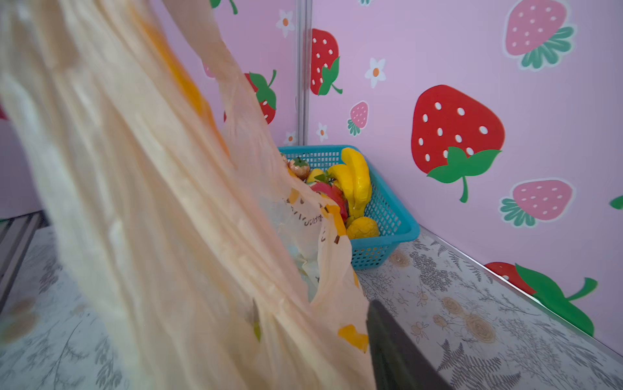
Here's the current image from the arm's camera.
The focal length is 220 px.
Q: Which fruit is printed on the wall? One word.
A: Strawberry
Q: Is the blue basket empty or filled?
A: Filled, with fruit
Q: Along the viewing direction, how far away is the spot at pixel (369, 256)?
A: roughly 14.5 inches
Q: What's the distance from my viewpoint to the spot near (363, 227)?
A: roughly 15.9 inches
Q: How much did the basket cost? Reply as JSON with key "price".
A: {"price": "can't tell from the photo"}
Q: Please compare the spot at pixel (536, 72) and the spot at pixel (433, 35) and say which is nearer to the camera.
A: the spot at pixel (536, 72)
Q: Guess how far the spot at pixel (522, 324) is from the lens.
A: roughly 13.3 inches
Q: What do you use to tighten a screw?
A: A screwdriver
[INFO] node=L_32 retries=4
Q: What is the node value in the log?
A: L_32
